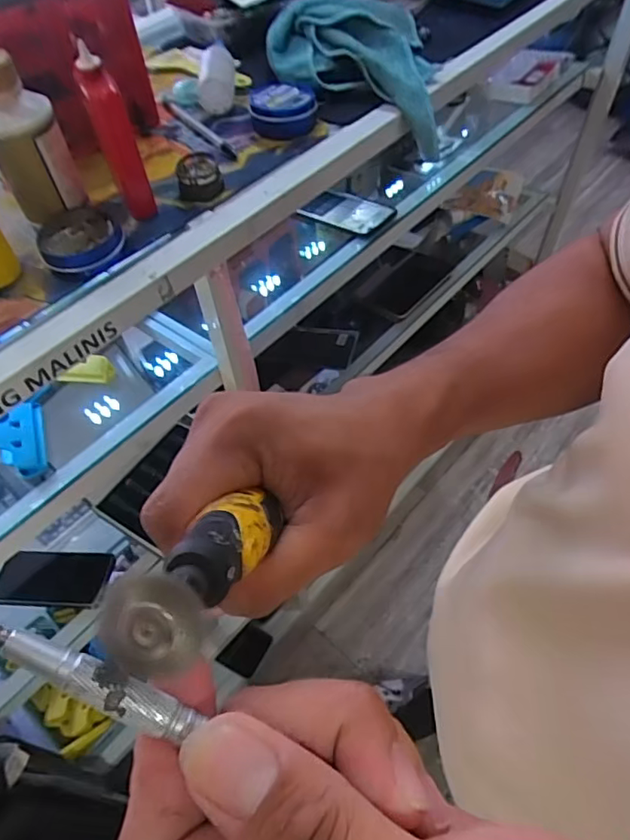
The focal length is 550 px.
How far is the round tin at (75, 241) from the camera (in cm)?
42.6
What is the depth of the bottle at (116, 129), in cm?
41.9
